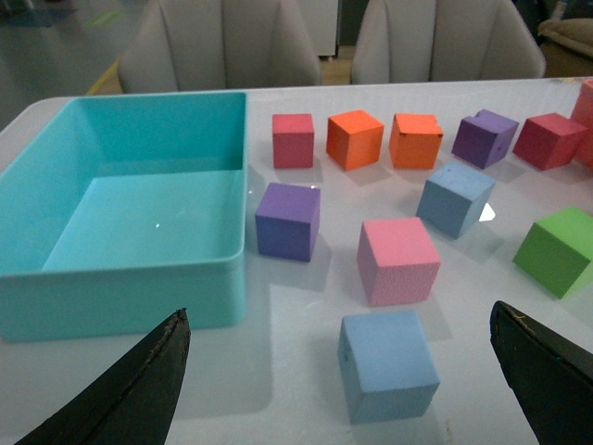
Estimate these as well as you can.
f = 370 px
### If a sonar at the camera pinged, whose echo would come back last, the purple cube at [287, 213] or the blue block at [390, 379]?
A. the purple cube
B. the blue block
A

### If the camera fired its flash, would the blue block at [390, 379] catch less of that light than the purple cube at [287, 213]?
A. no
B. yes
A

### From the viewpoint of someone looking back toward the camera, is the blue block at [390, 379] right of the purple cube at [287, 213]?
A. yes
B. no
B

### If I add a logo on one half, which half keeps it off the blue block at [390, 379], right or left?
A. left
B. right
A

